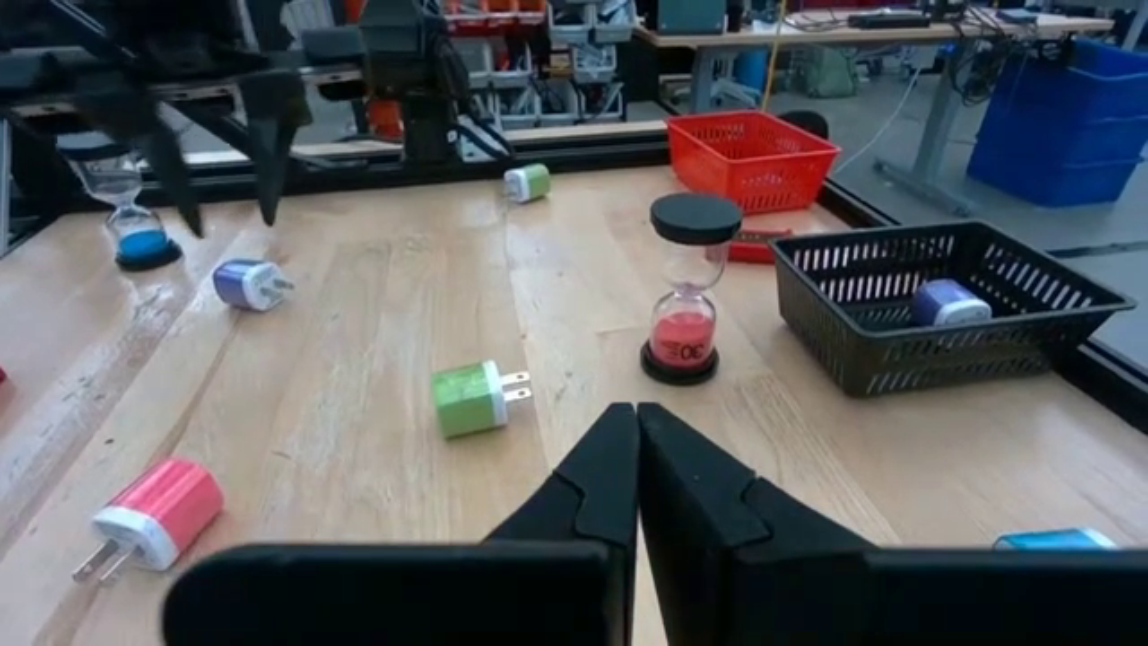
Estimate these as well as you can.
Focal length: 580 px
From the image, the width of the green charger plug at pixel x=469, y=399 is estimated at 3.4 centimetres.
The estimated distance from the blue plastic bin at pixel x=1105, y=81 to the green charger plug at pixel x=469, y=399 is 280.8 centimetres.
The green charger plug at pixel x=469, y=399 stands 3.0 centimetres high.
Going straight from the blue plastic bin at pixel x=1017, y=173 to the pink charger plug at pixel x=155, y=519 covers 310.2 centimetres.
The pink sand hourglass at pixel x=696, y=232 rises 9.7 centimetres from the table.
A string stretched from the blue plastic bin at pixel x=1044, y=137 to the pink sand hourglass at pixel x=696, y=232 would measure 281.7 centimetres.
